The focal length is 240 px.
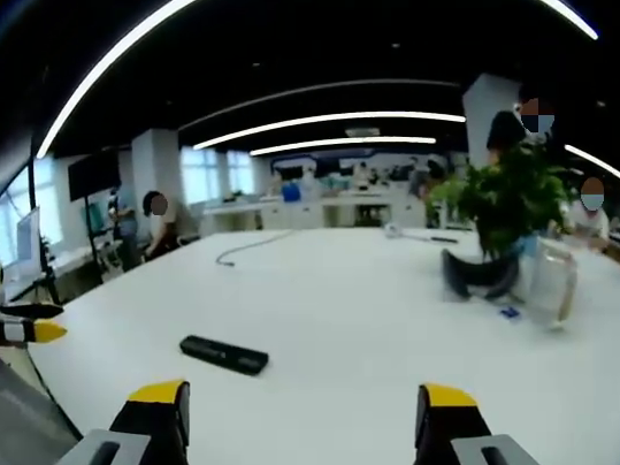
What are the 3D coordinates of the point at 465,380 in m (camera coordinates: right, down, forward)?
(0.194, 0.171, 0.212)

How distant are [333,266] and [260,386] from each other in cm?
43.2

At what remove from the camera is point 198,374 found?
0.260 meters

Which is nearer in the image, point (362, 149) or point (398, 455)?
point (398, 455)

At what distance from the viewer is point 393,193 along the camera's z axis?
2.778 metres

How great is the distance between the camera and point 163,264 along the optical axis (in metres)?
0.810

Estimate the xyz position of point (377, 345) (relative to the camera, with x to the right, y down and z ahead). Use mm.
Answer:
(98, 158, 310)

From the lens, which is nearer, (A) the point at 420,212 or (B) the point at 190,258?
(B) the point at 190,258

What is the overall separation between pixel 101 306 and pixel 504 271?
956mm

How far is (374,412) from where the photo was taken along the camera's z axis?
19.6 cm

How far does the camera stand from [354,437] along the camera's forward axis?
16.7cm

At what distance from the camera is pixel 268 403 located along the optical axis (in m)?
0.218

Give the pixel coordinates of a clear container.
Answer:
(550,282)

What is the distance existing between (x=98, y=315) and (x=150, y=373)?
33.4 cm

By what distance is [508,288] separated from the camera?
13.77 inches

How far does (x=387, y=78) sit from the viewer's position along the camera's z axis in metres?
3.067

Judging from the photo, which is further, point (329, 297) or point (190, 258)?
point (190, 258)

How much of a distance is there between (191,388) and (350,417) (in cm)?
19.8
